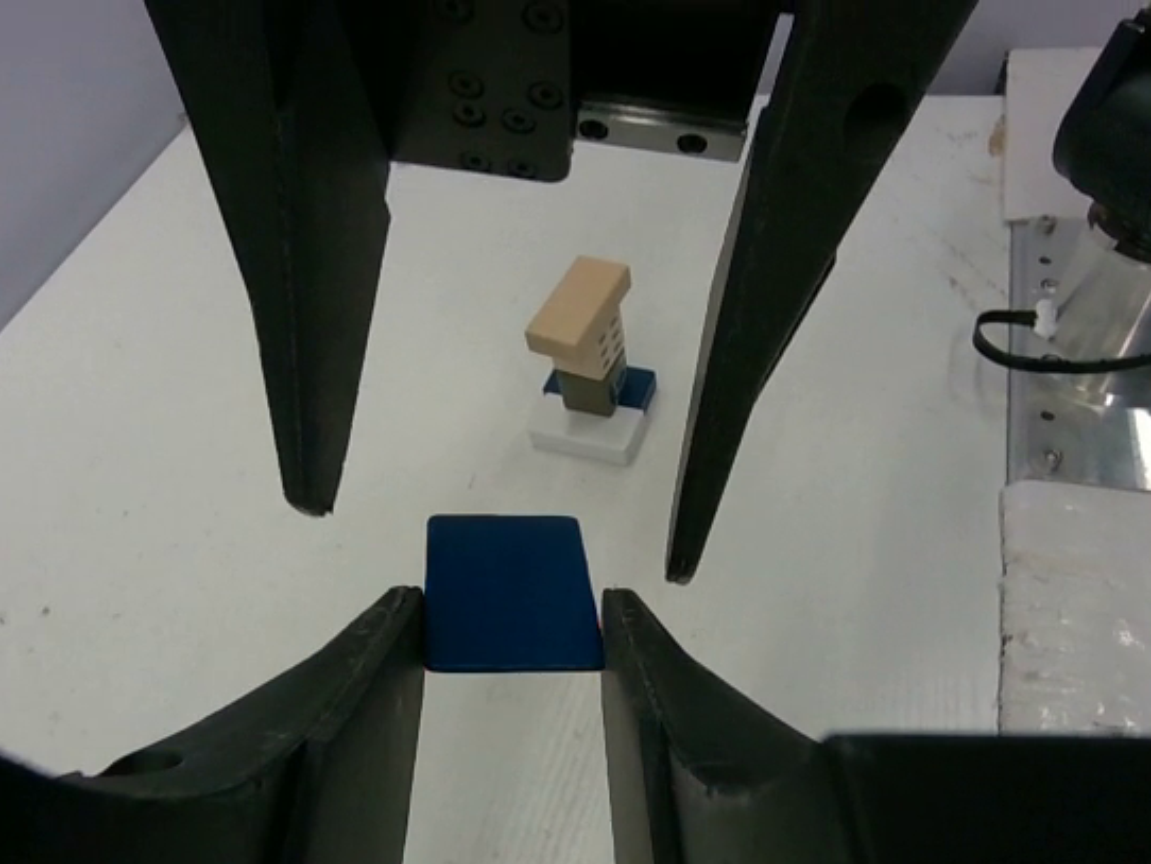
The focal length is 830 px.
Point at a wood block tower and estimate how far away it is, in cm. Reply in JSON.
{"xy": [591, 361], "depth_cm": 42.7}
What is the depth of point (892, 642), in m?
0.376
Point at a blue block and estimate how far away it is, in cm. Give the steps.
Position in the image: (512, 574)
Endpoints: (423, 593), (591, 593)
Size in the image = 591 - 423 = 168 px
Real size ~ 3.0 cm
Depth = focal length * real size / size in the image = 830 * 3.0 / 168 = 14.8 cm
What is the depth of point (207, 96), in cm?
11.5
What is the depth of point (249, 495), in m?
0.494
